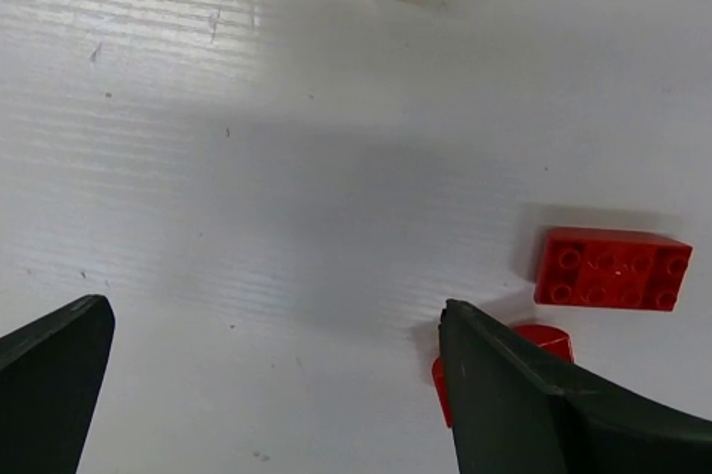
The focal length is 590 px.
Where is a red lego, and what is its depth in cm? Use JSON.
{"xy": [594, 269], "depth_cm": 25.6}
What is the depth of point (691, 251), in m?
0.25
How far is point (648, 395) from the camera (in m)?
0.30
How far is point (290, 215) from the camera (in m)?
0.26
